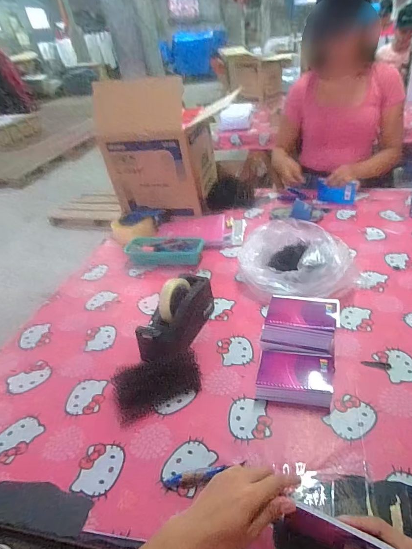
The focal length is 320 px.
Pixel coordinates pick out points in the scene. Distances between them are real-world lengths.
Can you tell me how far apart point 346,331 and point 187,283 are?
1.185 ft

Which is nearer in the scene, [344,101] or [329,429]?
[329,429]

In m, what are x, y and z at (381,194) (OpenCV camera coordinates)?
(0.656, -0.292, 1.148)

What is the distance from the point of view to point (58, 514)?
0.46 meters

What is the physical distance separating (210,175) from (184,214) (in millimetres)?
230

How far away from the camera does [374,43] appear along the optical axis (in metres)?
1.09

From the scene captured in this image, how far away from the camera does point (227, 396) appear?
565mm

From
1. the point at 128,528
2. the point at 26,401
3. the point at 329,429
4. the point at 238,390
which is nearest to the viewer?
the point at 128,528

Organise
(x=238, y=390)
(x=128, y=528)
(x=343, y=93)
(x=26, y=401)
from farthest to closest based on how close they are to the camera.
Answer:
1. (x=343, y=93)
2. (x=26, y=401)
3. (x=238, y=390)
4. (x=128, y=528)

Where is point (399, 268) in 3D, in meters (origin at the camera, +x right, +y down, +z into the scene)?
(0.521, -0.015, 0.797)

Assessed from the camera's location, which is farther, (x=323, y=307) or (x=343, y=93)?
(x=343, y=93)

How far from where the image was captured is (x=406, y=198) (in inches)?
42.48

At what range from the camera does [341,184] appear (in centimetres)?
110.8

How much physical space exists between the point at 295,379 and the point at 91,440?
36.7cm

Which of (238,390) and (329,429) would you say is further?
(238,390)

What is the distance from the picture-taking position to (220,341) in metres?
0.68

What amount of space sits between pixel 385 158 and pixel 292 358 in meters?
0.94

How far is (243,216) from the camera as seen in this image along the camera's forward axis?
1161 millimetres

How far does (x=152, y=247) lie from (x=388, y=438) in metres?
0.77

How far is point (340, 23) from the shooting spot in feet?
3.69

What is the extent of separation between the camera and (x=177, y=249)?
0.96 meters

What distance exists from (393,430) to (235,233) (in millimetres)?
738

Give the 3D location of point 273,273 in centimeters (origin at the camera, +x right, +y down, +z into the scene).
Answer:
(16.3, 0.1, 74.6)
